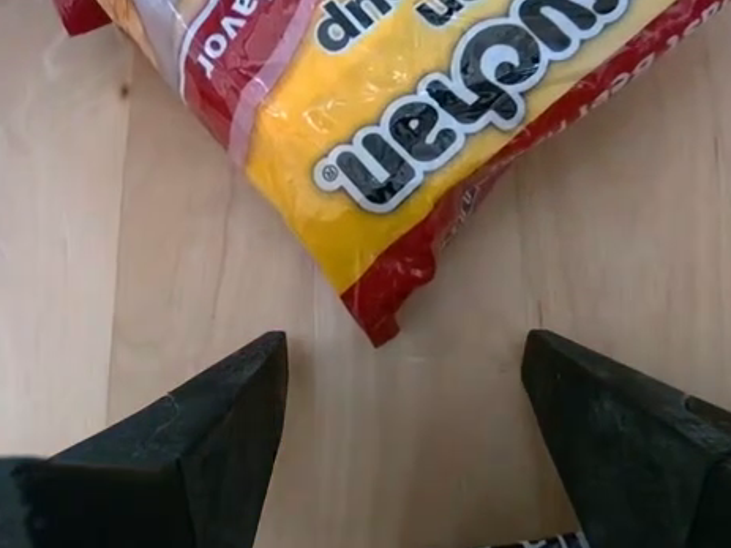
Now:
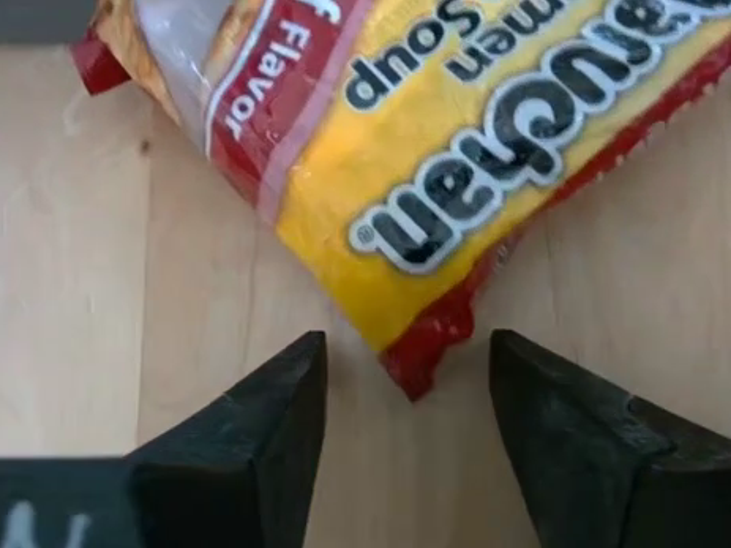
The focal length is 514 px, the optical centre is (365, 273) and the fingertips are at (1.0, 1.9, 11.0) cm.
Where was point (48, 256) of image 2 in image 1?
[24, 198]
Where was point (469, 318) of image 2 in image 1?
[431, 260]
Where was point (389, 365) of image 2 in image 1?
[351, 306]
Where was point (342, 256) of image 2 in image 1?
[307, 194]
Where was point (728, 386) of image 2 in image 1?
[686, 347]
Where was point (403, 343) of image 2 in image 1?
[365, 283]
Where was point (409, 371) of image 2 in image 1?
[372, 314]
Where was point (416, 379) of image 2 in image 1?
[379, 323]
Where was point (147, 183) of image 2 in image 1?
[125, 128]
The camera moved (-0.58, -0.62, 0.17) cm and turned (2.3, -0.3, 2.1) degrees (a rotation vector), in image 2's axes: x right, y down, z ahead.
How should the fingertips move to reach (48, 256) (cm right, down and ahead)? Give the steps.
Match in image 1: (24, 198)
Lens distortion: small, but the parallax is too slight for a reliable depth
Estimated depth ≈ 12.0 cm
Right of the camera = (x - centre x) * depth / focal length = (48 - 365) * 12.0 / 514 = -7.4 cm
Down from the camera = (y - centre y) * depth / focal length = (256 - 273) * 12.0 / 514 = -0.4 cm
From the fingertips = (right, down, depth) - fingertips = (-7.4, -0.4, 12.0) - (1.0, 1.9, 11.0) = (-8.4, -2.3, 1.0) cm
Is that point where the fingertips would close? no
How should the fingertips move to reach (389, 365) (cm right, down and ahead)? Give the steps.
Match in image 1: (351, 306)
Lens distortion: small
With the camera's turn undone = (351, 306) rotated by (-2.3, 0.3, -2.1) degrees = (355, 327)
Shift in y = 327 - 365 = -38 px
Pixels from centre = 327 - 273 = 54 px
Depth = (focal length * move down - pixels from centre * move ahead) / shift = (514 * (-0.62) - 54 * 0.17) / (-38) = (-318.68 - 9.18) / (-38) = -327.86 / (-38) = 8.6 cm
Right of the camera = (x - centre x) * depth / focal length = (389 - 365) * 8.6 / 514 = 0.4 cm
Down from the camera = (y - centre y) * depth / focal length = (365 - 273) * 8.6 / 514 = 1.5 cm
From the fingertips = (right, down, depth) - fingertips = (0.4, 1.5, 8.6) - (1.0, 1.9, 11.0) = (-0.6, -0.4, -2.4) cm
Is that point where the fingertips would close? maybe
